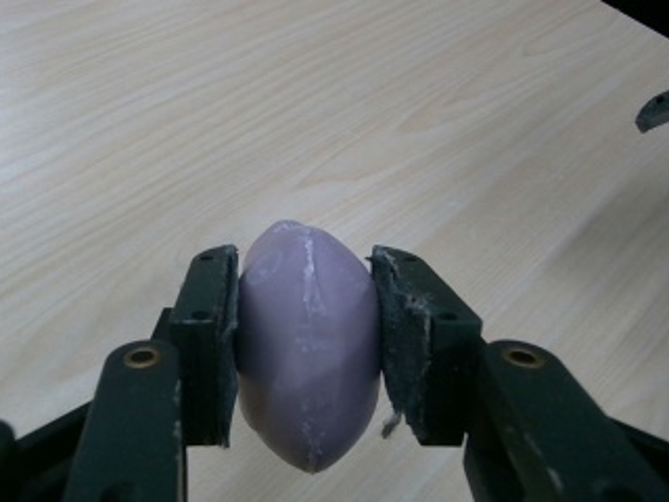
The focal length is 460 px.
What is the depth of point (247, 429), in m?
0.197
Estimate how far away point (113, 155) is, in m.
0.267
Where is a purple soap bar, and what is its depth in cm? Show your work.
Position in the image: (308, 298)
Edges: (308, 226), (308, 471)
Apparent size = 471 − 226 = 245 px
Physical size ≈ 4.7 cm
Distance from the camera = focal length × physical size ÷ apparent size = 460 × 4.7 ÷ 245 = 8.8 cm
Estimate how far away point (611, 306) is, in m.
0.243
